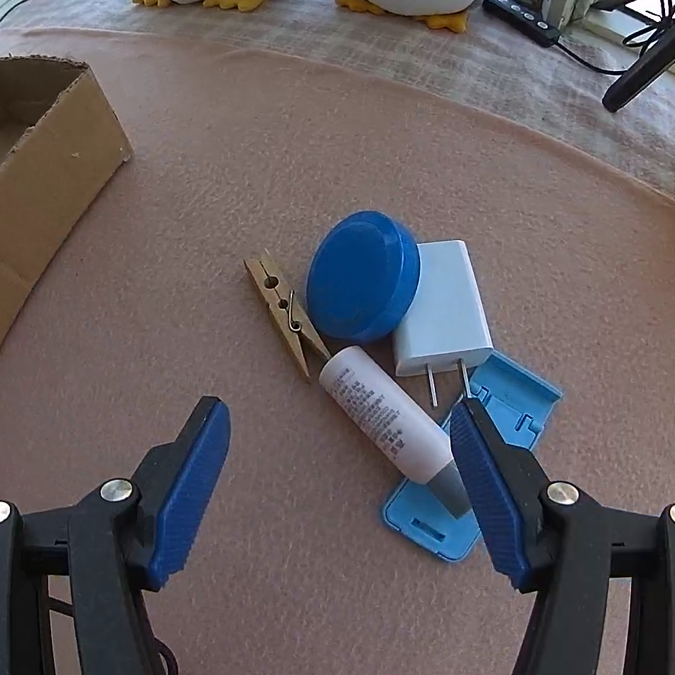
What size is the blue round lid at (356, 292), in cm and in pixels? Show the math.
Real span: about 4.8 cm
Endpoints: (336, 340), (389, 217)
Apparent span = sqrt((389 - 336)^2 + (340 - 217)^2) = 134 px
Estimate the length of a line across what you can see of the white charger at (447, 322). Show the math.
Real span: about 3.3 cm
Endpoints: (397, 328), (486, 319)
Apparent span = sqrt((486 - 397)^2 + (328 - 319)^2) = 89 px
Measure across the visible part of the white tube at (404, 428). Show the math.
Real span: about 1.9 cm
Endpoints: (382, 451), (423, 411)
Apparent span = sqrt((423 - 382)^2 + (451 - 411)^2) = 57 px
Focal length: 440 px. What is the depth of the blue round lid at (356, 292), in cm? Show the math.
Depth = focal length * real span / apparent span = 440 * 4.8 / 134 = 15.8 cm
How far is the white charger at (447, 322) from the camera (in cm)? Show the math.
Depth = focal length * real span / apparent span = 440 * 3.3 / 89 = 16.3 cm
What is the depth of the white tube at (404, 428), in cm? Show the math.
Depth = focal length * real span / apparent span = 440 * 1.9 / 57 = 14.7 cm
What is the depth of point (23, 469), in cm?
15.2
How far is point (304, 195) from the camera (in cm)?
20.8
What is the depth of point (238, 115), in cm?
23.8
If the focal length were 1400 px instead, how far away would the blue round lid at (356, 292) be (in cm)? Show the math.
Depth = focal length * real span / apparent span = 1400 * 4.8 / 134 = 50.1 cm
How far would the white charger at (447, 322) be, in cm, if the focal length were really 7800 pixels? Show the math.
Depth = focal length * real span / apparent span = 7800 * 3.3 / 89 = 289.2 cm
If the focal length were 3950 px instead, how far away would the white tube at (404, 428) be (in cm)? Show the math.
Depth = focal length * real span / apparent span = 3950 * 1.9 / 57 = 131.7 cm
